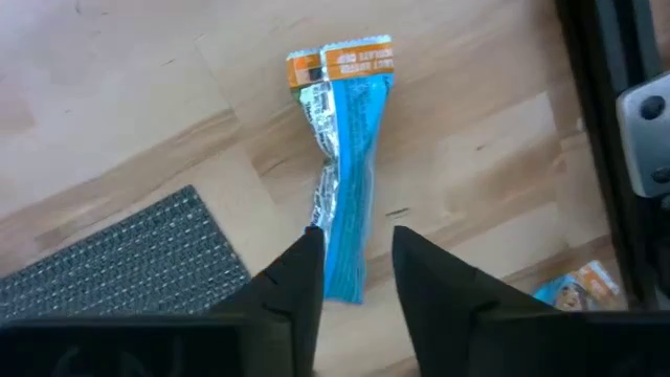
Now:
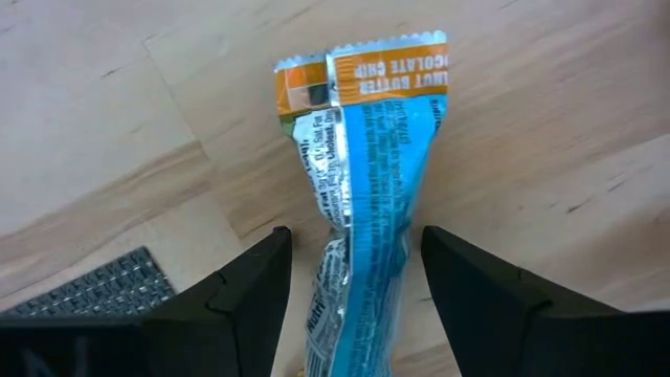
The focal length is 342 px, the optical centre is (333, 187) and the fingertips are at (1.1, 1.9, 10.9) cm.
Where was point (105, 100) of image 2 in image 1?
[164, 80]
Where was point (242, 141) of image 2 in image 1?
[261, 107]
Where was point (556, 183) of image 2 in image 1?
[467, 131]
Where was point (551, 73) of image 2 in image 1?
[461, 60]
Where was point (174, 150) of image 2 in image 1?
[214, 114]
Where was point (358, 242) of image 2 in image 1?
[343, 161]
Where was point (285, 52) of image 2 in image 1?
[291, 48]
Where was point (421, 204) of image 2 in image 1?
[381, 143]
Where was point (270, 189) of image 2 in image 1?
[281, 140]
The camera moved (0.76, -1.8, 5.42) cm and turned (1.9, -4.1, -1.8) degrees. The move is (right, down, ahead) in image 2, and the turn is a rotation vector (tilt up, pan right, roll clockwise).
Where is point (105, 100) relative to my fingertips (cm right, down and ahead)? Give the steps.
In image 1: (164, 80)
Lens distortion: small
With the camera's turn undone = (164, 80) rotated by (-1.9, 4.1, 1.8) degrees = (198, 91)
Disparity in x = 198 - 105 = 93 px
Pixels from centre = 198 - 333 = -135 px
Depth = (focal length * move right - pixels from centre * move ahead) / disparity = (342 * 0.76 - (-135) * 5.42) / 93 = (259.92 - (-731.7)) / 93 = 991.62 / 93 = 10.7 cm
Right of the camera = (x - centre x) * depth / focal length = (105 - 333) * 10.7 / 342 = -7.1 cm
Down from the camera = (y - centre y) * depth / focal length = (100 - 187) * 10.7 / 342 = -2.7 cm
From the fingertips = (right, down, depth) - fingertips = (-7.1, -2.7, 10.7) - (1.1, 1.9, 10.9) = (-8.2, -4.6, -0.2) cm
Is that point where the fingertips would close? no
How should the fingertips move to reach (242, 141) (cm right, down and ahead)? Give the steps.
In image 1: (261, 107)
Lens distortion: small
With the camera's turn undone = (261, 107) rotated by (-1.9, 4.1, 1.8) degrees = (289, 118)
Disparity in x = 289 - 242 = 47 px
Pixels from centre = 289 - 333 = -44 px
Depth = (focal length * move right - pixels from centre * move ahead) / disparity = (342 * 0.76 - (-44) * 5.42) / 47 = (259.92 - (-238.48)) / 47 = 498.4 / 47 = 10.6 cm
Right of the camera = (x - centre x) * depth / focal length = (242 - 333) * 10.6 / 342 = -2.8 cm
Down from the camera = (y - centre y) * depth / focal length = (141 - 187) * 10.6 / 342 = -1.4 cm
From the fingertips = (right, down, depth) - fingertips = (-2.8, -1.4, 10.6) - (1.1, 1.9, 10.9) = (-3.9, -3.3, -0.3) cm
Is that point where the fingertips would close? no
